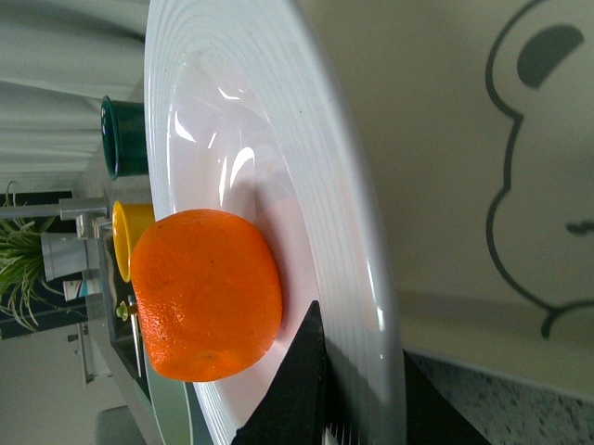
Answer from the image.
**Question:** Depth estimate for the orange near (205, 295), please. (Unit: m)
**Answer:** The camera is 0.133 m from the orange near (205, 295).

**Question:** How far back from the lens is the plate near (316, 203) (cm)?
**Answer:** Somewhere near 6.9 cm.

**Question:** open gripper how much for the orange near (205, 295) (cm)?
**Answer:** roughly 5.4 cm

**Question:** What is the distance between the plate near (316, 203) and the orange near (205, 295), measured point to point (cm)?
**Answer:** Somewhere around 7.9 cm.

